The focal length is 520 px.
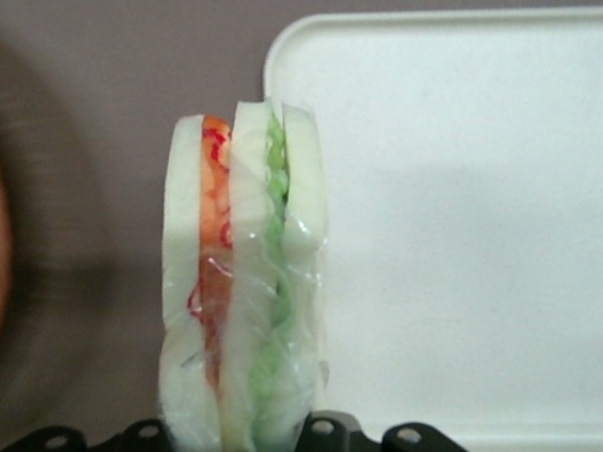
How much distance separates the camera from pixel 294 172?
13.6 centimetres

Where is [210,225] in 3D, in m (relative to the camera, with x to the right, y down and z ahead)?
(-0.022, 0.000, 0.127)

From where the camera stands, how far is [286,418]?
0.113 meters

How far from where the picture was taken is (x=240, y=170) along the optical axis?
0.136 metres

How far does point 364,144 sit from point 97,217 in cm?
16.6

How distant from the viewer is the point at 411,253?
1.003 ft

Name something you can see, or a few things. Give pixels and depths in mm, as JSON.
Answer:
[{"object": "tray", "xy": [506, 227], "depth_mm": 301}]

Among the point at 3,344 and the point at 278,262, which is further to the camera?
the point at 3,344

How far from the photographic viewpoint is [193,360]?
0.117 m

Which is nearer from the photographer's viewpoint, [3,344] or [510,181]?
[510,181]

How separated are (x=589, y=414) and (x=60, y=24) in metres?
0.395

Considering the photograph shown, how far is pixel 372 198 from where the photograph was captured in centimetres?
30.2

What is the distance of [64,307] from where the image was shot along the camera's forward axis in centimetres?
32.3

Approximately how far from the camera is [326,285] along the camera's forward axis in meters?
0.311

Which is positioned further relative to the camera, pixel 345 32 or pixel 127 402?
pixel 127 402

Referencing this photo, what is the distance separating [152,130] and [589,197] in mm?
259

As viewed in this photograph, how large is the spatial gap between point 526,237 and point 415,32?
135 mm

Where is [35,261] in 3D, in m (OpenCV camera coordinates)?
(-0.164, 0.022, 0.319)
